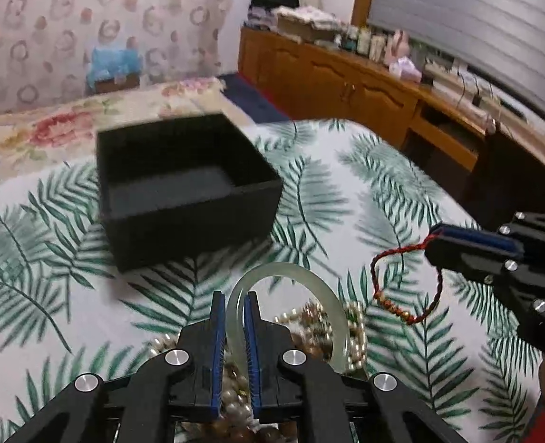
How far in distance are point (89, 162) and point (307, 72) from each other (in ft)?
5.310

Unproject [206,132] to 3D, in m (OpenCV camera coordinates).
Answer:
(-0.065, -0.091, 0.283)

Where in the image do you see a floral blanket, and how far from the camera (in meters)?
(69, 128), 0.865 meters

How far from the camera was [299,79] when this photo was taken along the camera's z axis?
166.8 centimetres

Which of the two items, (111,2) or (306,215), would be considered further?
(111,2)

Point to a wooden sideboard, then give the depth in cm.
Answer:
(355,85), 136.7 cm

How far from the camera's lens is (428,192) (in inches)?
14.11

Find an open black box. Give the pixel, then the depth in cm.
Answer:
[183, 185], 27.5 cm

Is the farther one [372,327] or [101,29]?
[101,29]

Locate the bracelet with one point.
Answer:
(407,290)

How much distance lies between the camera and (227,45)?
1.972 m

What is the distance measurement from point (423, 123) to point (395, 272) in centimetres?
116.6

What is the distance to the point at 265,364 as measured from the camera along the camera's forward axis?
0.080m

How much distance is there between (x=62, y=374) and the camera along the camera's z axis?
127 mm

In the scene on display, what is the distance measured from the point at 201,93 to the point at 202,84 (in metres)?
0.111

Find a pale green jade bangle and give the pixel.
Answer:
[295,285]

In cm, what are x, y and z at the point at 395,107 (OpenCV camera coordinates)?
(59.6, -53.2, 122.7)

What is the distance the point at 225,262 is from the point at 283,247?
2.00 inches

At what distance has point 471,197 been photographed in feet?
2.400

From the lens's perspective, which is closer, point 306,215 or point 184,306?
point 184,306

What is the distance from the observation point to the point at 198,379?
7.2 cm

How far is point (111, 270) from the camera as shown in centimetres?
19.1
